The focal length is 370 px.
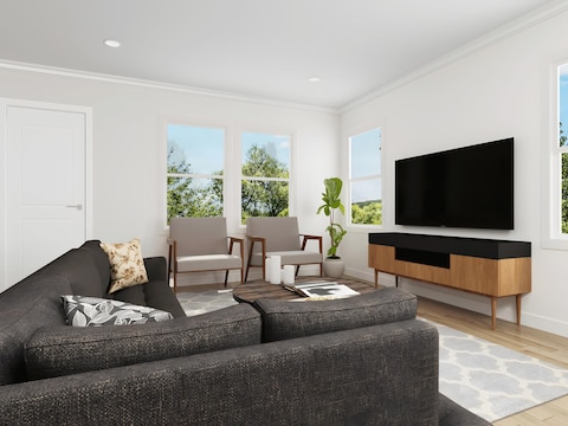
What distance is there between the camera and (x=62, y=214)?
439 centimetres

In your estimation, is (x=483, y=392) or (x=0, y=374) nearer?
(x=0, y=374)

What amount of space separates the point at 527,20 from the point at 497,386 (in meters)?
2.89

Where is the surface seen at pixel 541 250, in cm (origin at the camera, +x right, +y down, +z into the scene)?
(210, 30, 304)

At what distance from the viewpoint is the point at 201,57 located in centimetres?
398

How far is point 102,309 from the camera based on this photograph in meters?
1.20

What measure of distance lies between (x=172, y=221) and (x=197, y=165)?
3.05ft

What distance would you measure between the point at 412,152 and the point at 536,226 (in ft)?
5.60

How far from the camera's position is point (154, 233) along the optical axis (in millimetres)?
4812

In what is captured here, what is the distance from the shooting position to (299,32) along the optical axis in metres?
3.42

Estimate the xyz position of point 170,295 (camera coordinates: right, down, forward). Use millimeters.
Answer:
(-769, 561, 2556)

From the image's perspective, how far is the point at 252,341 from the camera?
3.13ft

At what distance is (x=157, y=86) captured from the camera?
4816 mm

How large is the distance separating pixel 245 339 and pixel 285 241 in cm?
418

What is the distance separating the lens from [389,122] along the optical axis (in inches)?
190

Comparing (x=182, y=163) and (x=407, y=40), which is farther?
(x=182, y=163)

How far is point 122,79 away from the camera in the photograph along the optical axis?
461 centimetres

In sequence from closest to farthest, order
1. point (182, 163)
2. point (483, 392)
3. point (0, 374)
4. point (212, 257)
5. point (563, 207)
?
point (0, 374), point (483, 392), point (563, 207), point (212, 257), point (182, 163)

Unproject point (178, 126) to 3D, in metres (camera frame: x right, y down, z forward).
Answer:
(-1.42, -1.16, 5.02)

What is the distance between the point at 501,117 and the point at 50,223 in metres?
4.87

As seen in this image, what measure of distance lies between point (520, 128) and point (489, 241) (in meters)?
1.03

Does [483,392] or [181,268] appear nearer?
[483,392]

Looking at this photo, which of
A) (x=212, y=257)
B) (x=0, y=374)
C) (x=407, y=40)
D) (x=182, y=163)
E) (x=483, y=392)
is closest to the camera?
(x=0, y=374)
